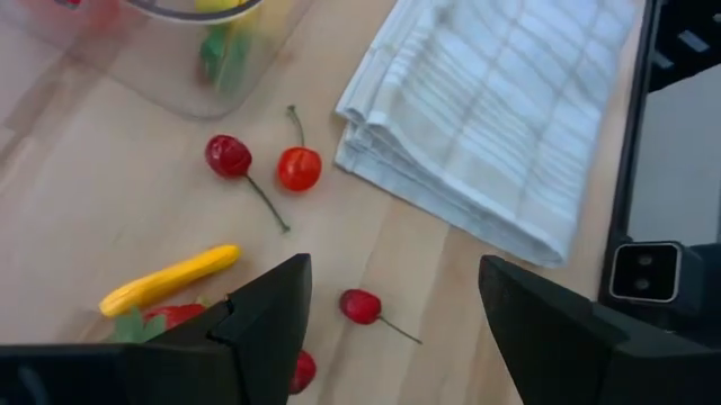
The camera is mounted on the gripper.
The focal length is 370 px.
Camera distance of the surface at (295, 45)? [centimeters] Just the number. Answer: 23.2
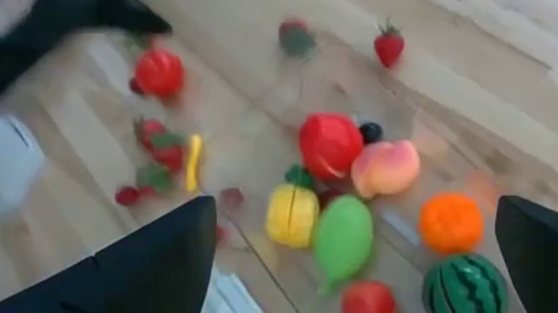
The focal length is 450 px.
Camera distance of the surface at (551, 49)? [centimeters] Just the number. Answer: 41.8
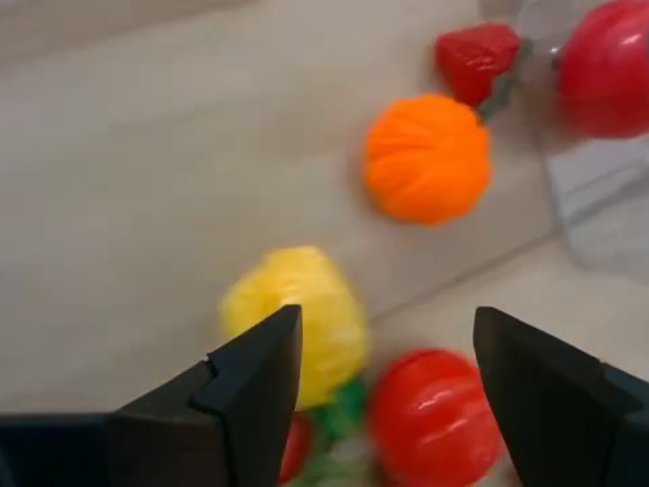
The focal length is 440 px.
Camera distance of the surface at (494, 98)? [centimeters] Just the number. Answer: 19.0
